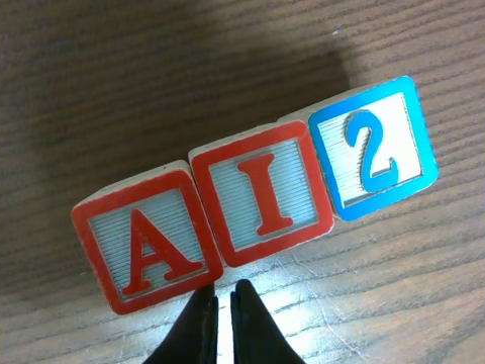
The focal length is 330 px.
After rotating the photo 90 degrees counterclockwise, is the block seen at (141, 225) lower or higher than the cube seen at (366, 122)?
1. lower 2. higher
1
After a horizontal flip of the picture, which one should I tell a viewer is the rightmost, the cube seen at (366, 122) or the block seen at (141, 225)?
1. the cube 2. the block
2
